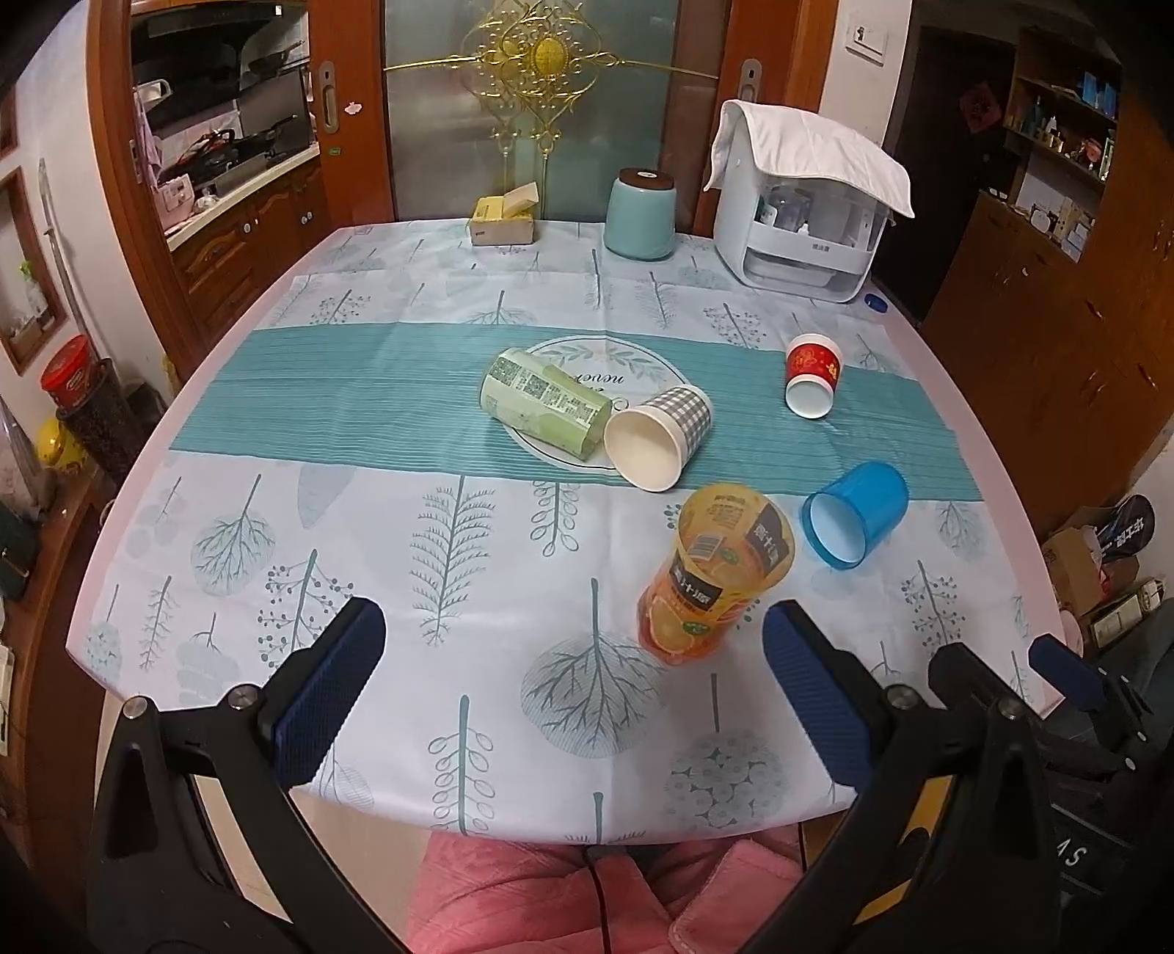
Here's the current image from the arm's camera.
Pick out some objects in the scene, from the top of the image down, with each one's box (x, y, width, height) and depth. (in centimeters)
- white cloth: [705, 100, 209, 118]; 45.3 cm
- white plastic storage box: [714, 113, 178, 189]; 56.2 cm
- teal canister: [604, 167, 72, 94]; 63.0 cm
- yellow tissue box: [468, 183, 71, 63]; 65.1 cm
- red paper cup: [785, 334, 57, 85]; 43.2 cm
- checkered paper cup: [604, 385, 109, 107]; 36.0 cm
- blue plastic cup: [801, 461, 108, 108]; 32.7 cm
- orange plastic cup: [638, 484, 157, 181]; 22.4 cm

